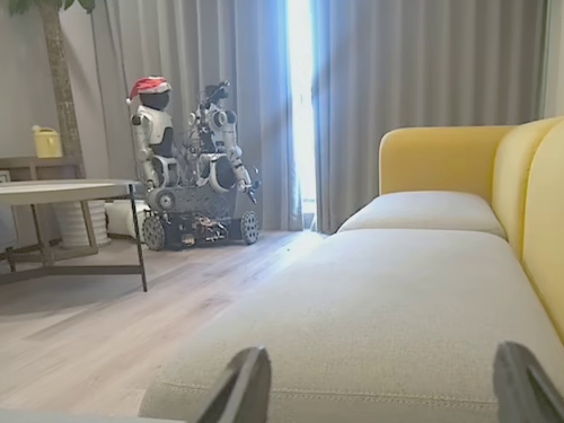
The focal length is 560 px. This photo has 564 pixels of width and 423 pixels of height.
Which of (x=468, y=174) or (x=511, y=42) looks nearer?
(x=468, y=174)

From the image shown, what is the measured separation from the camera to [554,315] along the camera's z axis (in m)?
0.90

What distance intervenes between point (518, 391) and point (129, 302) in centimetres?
239.0

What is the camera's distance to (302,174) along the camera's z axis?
3984mm

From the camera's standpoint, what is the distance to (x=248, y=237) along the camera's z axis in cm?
359.7

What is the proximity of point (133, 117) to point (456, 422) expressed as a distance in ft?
11.99

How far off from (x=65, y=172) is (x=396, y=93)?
2.02 m

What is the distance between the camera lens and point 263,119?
13.154ft

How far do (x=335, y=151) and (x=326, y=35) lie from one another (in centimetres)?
72.1

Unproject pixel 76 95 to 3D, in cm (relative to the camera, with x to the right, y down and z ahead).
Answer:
(-125.9, -69.5, 389.9)

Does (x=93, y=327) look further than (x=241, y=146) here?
No

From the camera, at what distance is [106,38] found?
13.960 ft

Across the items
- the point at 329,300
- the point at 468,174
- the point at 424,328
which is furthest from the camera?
the point at 468,174

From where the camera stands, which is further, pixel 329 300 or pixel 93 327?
pixel 93 327

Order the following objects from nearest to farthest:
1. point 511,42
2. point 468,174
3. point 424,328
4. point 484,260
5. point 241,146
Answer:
point 424,328, point 484,260, point 468,174, point 511,42, point 241,146

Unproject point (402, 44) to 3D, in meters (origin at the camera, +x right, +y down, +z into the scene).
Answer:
(0.769, -1.046, 3.695)

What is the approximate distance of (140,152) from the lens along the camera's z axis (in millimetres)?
3923

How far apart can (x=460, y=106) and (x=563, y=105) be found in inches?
38.03

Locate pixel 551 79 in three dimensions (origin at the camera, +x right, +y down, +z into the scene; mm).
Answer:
(1489, -743, 3073)

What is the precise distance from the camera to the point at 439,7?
360.9 centimetres

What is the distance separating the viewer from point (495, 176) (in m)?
2.51

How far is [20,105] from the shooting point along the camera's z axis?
3.61 m

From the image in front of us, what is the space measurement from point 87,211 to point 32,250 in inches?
15.26
